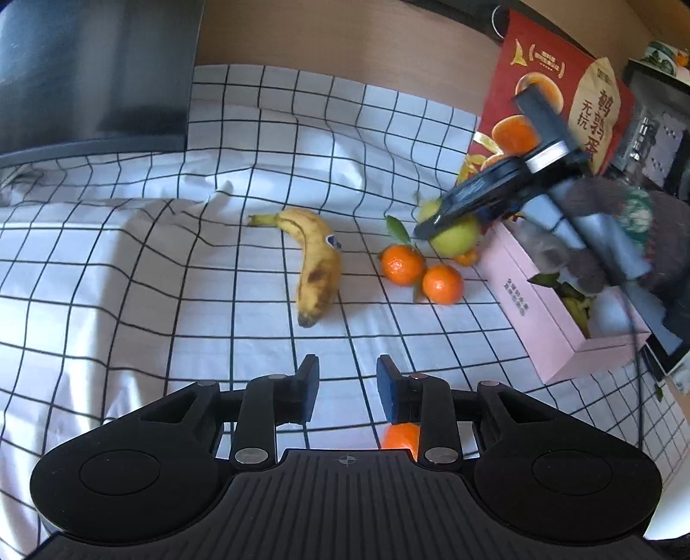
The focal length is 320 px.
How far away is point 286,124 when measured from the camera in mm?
356

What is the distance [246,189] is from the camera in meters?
0.350

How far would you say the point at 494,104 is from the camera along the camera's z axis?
1.164 feet

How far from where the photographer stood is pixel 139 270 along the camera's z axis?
231 mm

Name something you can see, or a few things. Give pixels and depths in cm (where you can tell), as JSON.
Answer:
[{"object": "brown wooden wall", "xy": [345, 46], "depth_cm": 34.2}, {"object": "black grid", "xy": [216, 266], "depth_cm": 28.6}, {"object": "tall red printed cardboard carton", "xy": [560, 99], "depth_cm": 32.2}, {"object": "dark glossy screen", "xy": [94, 74]}]

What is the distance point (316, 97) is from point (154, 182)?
23.8cm

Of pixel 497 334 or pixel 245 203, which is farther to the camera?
pixel 245 203

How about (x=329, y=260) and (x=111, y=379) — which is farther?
(x=329, y=260)

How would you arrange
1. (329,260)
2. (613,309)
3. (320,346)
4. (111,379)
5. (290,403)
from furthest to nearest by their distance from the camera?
(613,309)
(329,260)
(320,346)
(111,379)
(290,403)

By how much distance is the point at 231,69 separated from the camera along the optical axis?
0.328 m

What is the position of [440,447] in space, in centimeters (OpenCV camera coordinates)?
(2.1, 3.7, 6.4)

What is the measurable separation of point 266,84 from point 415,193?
25.8cm

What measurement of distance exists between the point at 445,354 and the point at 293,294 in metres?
0.146

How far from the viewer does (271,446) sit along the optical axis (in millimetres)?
64

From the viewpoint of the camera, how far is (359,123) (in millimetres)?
421

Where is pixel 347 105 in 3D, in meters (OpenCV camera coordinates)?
(0.003, -0.247, 0.399)

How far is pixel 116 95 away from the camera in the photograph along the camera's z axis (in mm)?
209

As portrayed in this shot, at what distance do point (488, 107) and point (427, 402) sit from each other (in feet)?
1.399
